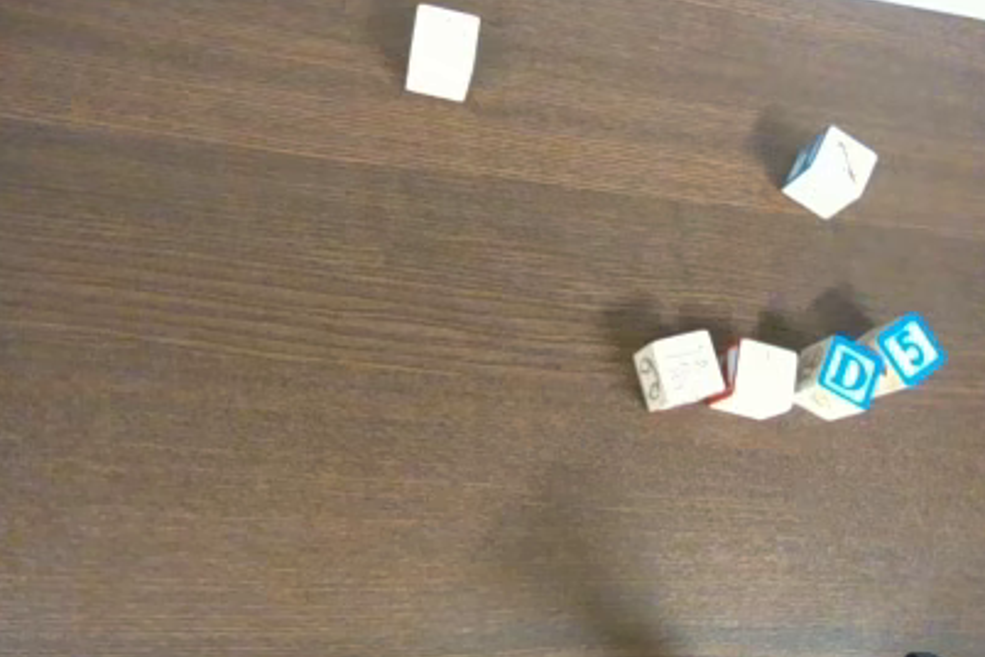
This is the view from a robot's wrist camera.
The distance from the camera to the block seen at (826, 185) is 42.1 centimetres.
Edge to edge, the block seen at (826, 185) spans 3.7 centimetres.
